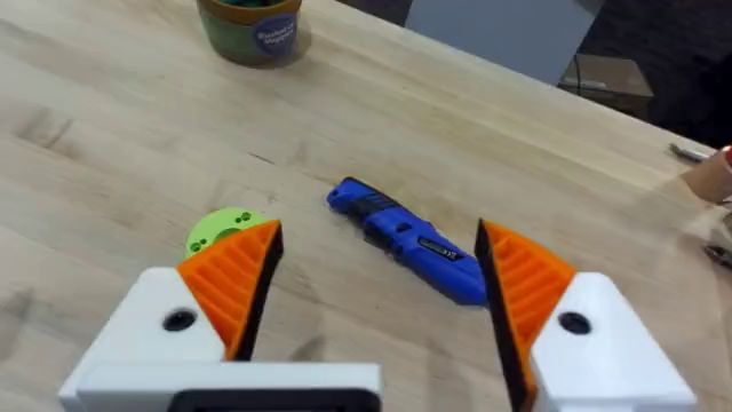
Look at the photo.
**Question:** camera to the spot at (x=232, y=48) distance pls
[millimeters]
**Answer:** 548

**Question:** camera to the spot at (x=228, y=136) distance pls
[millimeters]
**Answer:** 514

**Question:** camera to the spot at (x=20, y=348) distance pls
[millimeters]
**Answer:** 375

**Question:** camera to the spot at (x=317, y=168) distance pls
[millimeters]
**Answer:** 515

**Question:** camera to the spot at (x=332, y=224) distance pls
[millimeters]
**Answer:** 485

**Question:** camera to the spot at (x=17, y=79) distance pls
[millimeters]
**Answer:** 498

